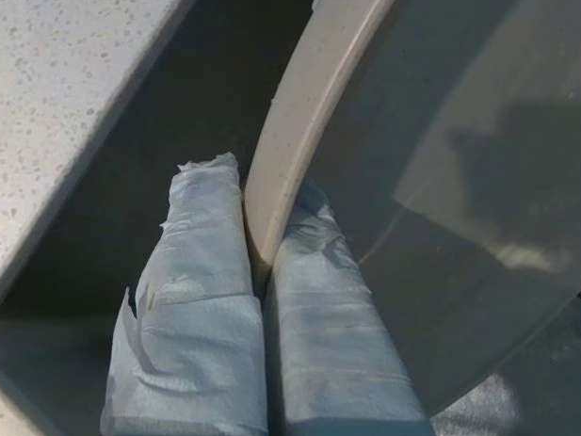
The spot at pixel 83,114 sits 29cm from the camera.
The spot at pixel 57,172 sits 29cm from the camera.
The spot at pixel 210,34 sits 33cm from the camera.
The spot at pixel 58,213 sits 32cm from the camera.
The spot at pixel 568,331 sits 45cm from the camera.
The spot at pixel 139,229 sits 39cm from the camera.
The camera is separated from the spot at pixel 60,299 by 37cm.
The spot at pixel 210,34 and the spot at pixel 58,213 are 13cm apart.
